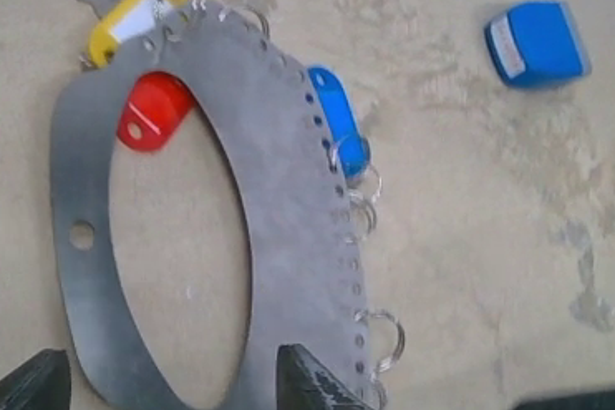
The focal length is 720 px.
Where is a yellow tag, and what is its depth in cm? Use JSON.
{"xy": [130, 19], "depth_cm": 24.7}
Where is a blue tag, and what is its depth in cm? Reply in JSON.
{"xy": [353, 151], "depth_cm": 28.3}
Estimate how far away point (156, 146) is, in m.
0.246
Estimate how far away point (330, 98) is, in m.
0.281
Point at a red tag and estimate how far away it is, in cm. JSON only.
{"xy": [158, 100], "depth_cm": 24.8}
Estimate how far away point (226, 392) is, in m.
0.235
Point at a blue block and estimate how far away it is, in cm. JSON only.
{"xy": [529, 35], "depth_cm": 35.1}
